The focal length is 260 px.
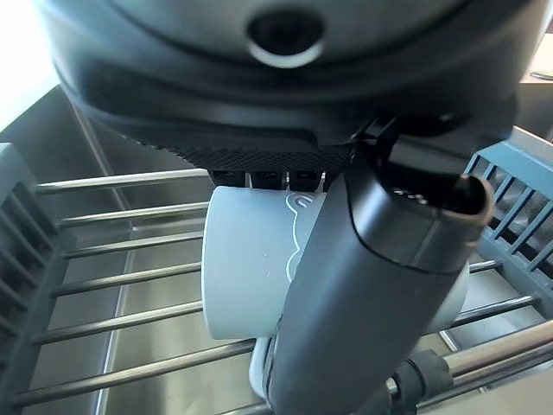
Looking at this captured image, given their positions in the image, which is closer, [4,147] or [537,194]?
[4,147]

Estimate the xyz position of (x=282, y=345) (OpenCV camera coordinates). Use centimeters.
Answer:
(-0.3, 4.9, 10.2)

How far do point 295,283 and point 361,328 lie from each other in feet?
0.094

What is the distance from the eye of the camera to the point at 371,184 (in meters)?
0.068

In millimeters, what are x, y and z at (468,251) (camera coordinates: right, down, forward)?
(47, 8, 69)

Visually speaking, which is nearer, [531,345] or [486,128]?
[486,128]

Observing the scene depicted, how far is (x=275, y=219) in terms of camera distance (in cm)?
11.2

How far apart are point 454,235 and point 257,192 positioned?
0.078m

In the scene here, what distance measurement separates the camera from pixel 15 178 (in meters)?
0.166

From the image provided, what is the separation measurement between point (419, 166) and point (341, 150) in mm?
23

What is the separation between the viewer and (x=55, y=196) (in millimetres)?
203

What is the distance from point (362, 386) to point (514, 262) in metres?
0.211

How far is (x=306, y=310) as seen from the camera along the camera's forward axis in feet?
0.297

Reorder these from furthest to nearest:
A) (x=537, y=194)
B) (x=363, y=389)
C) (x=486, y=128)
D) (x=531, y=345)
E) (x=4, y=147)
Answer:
(x=537, y=194), (x=4, y=147), (x=531, y=345), (x=363, y=389), (x=486, y=128)

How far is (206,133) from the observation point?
0.062 meters

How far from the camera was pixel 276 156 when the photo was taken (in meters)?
0.088

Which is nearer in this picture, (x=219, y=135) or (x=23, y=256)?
(x=219, y=135)

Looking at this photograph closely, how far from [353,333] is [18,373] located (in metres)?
0.190

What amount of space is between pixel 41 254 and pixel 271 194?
18.0 cm

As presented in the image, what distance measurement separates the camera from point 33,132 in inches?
8.36

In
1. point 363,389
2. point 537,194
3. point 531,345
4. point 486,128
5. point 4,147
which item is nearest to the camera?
point 486,128

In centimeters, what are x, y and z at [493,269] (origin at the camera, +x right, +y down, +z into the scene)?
(19.1, 4.7, 24.6)

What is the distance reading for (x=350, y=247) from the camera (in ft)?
0.239
